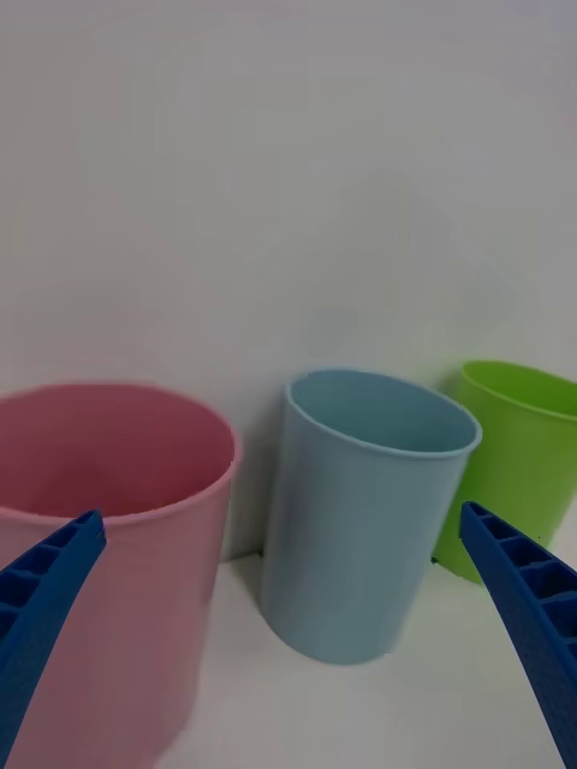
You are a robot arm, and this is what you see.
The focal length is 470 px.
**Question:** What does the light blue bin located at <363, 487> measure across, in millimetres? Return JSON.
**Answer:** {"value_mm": 142}

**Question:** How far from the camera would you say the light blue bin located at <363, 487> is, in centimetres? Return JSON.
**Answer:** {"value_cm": 34.3}

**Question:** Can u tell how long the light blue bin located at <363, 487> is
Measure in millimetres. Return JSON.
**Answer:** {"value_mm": 265}

